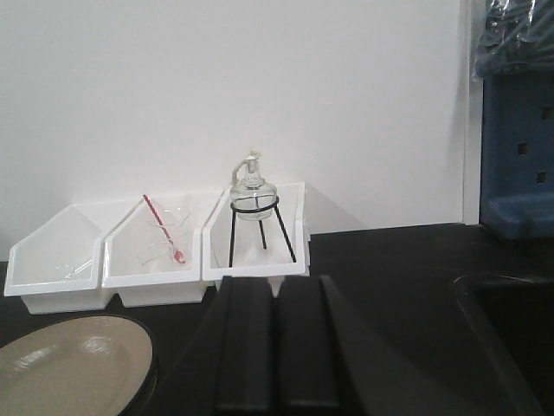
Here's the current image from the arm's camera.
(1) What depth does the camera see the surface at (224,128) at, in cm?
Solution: approximately 78.9 centimetres
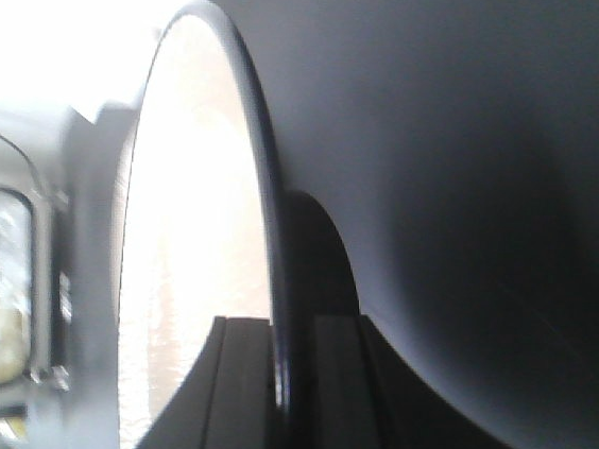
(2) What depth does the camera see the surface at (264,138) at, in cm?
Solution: approximately 11.5 centimetres
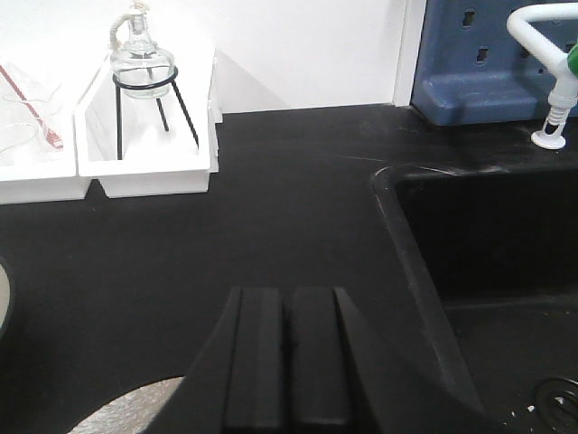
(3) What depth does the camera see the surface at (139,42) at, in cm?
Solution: approximately 54.2 centimetres
